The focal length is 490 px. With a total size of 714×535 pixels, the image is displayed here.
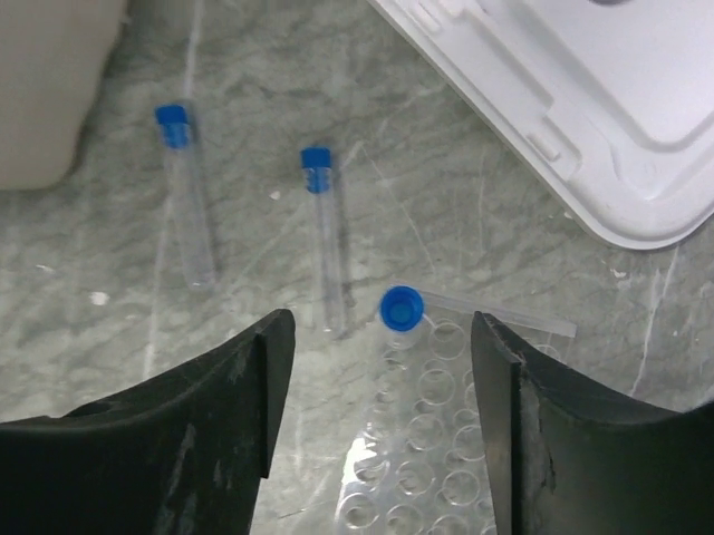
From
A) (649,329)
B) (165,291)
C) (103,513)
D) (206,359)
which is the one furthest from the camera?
(165,291)

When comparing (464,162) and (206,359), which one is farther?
(464,162)

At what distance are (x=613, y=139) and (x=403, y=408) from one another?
0.15 metres

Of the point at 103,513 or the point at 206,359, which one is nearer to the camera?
the point at 103,513

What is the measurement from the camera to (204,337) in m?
0.23

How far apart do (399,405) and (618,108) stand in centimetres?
16.1

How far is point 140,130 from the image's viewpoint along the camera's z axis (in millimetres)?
234

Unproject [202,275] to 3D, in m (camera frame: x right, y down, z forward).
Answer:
(-0.070, 0.004, 0.228)

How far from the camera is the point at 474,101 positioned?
0.673ft

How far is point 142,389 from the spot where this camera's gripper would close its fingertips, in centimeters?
7.4

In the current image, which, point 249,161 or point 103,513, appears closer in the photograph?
point 103,513

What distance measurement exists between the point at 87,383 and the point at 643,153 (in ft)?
0.90

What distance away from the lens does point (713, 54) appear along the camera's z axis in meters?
0.19

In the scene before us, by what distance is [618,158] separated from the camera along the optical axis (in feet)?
0.64

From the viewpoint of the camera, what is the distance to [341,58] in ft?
0.72

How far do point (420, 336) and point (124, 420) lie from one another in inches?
6.37

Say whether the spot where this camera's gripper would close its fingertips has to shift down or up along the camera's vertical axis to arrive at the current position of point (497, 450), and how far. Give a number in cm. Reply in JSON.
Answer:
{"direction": "down", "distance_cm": 2.4}

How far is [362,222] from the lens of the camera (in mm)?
223

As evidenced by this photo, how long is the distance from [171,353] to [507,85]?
195 mm

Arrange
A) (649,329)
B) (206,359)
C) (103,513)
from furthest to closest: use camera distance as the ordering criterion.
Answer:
(649,329), (206,359), (103,513)

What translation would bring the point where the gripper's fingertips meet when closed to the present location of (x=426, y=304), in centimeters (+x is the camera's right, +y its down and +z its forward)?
(2.4, -0.1, 7.2)

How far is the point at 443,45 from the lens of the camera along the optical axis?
0.664 feet

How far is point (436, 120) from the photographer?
0.711ft

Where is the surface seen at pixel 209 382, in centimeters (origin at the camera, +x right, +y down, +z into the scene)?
(-2.8, 2.2, 9.4)

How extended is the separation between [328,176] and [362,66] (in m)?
0.05

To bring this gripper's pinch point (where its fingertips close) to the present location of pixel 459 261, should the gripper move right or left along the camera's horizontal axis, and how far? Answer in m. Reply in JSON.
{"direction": "right", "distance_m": 0.039}

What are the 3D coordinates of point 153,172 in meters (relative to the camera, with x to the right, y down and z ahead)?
(-0.094, -0.044, 0.234)
